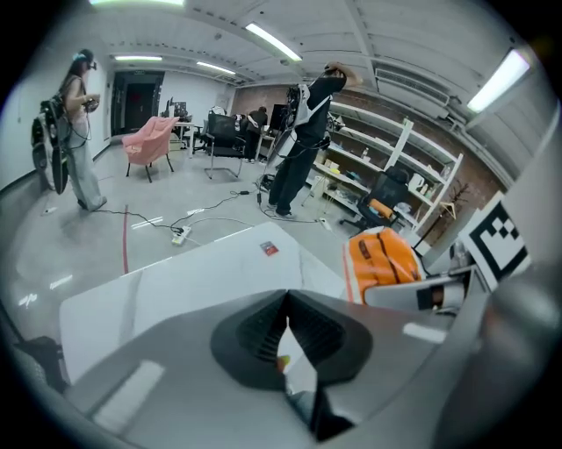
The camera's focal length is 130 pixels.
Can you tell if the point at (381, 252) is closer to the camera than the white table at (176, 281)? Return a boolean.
true
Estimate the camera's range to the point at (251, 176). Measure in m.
about 2.377 meters
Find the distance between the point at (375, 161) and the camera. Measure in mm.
about 2249 millimeters
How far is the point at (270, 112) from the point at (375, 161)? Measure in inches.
about 136.4 inches
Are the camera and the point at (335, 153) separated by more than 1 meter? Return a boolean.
true
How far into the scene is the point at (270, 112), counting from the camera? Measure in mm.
about 3440 millimeters
